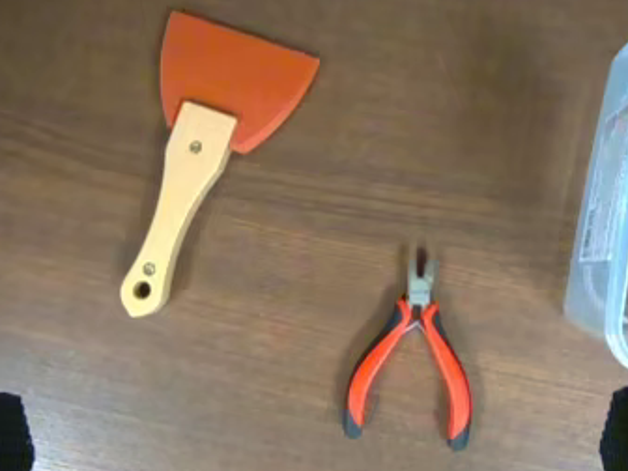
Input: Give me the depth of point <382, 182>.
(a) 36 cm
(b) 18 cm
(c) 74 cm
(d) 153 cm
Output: a
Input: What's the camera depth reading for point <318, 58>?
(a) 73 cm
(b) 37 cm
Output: b
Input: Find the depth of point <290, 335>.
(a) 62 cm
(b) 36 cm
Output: b
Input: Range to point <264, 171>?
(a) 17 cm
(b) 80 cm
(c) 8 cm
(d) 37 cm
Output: d
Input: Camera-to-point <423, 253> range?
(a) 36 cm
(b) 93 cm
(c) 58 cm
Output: a
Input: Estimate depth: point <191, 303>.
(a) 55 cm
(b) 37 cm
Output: b
